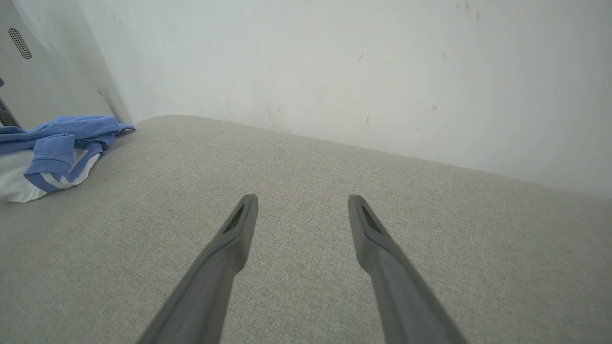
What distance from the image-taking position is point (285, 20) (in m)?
0.481

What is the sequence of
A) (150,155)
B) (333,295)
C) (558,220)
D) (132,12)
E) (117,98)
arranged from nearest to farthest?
(333,295)
(558,220)
(150,155)
(132,12)
(117,98)

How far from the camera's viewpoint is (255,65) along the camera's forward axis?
1.884 ft

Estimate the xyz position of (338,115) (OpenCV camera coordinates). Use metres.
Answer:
(0.079, -0.131, 0.547)

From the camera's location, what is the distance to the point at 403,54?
1.369ft

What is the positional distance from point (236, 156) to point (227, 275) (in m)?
0.304

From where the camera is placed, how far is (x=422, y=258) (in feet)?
0.668

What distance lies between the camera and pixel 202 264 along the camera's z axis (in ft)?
0.235

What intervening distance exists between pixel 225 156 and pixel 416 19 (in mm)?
383

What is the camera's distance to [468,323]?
161 mm

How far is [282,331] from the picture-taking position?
6.40 inches

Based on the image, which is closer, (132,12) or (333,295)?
(333,295)

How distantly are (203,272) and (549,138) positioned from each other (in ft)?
1.819

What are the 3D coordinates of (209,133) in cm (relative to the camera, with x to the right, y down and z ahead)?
(-18.5, -7.5, 45.6)

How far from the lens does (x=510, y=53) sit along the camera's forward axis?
34.8 cm

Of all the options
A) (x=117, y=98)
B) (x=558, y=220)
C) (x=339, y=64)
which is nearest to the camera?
(x=558, y=220)

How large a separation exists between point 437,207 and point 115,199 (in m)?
0.381

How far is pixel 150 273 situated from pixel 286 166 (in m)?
0.197

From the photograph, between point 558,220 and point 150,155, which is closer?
point 558,220

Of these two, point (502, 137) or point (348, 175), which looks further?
point (502, 137)

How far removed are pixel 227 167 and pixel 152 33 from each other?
2.040 ft

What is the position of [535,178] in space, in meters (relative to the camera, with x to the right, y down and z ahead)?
(0.434, 0.013, 0.425)

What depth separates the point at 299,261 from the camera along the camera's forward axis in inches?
8.06
